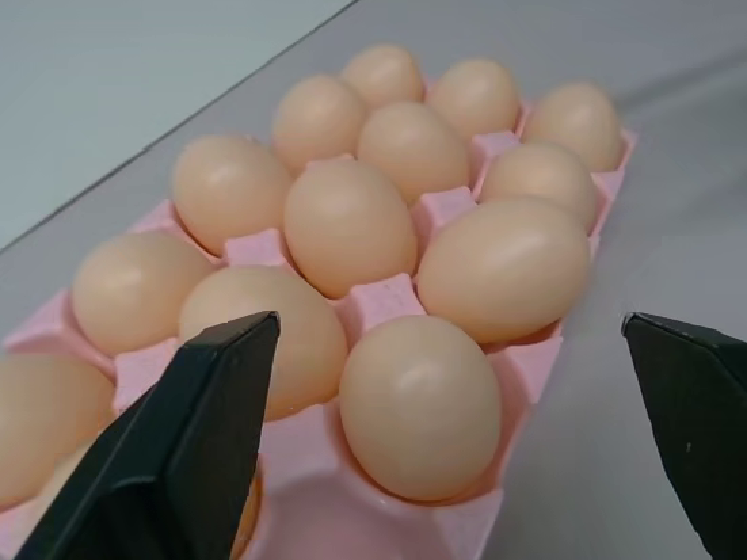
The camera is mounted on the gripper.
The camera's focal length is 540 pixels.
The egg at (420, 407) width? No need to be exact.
Roughly 4 centimetres.
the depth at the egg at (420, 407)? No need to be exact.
Around 11 centimetres.
